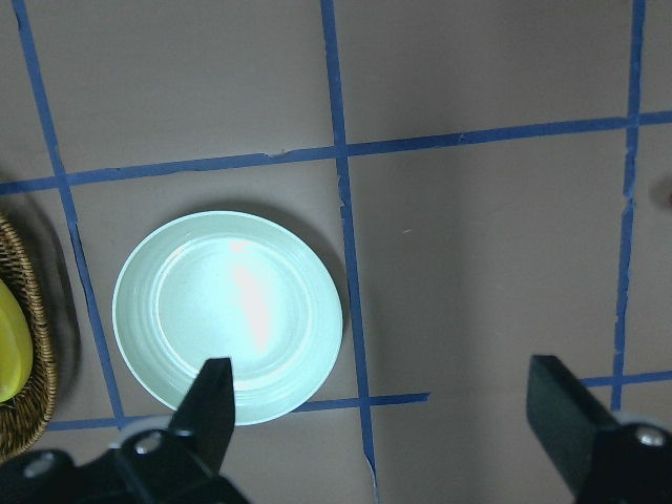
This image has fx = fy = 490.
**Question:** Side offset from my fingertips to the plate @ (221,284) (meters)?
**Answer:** The side offset from the fingertips to the plate @ (221,284) works out to 0.126 m left.

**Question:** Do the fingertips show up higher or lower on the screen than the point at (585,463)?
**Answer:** The fingertips are higher in the image.

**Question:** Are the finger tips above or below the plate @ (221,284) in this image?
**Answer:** In the image, the finger tips are below the plate @ (221,284).

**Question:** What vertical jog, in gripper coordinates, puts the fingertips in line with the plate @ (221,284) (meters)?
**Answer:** The TCP, moving up or down in the gripper's frame to center on the plate @ (221,284), needs to go 0.047 m down.

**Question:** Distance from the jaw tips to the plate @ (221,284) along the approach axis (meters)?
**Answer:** Moving straight along its axis, the tool tip reaches the level of the plate @ (221,284) after 0.266 m.

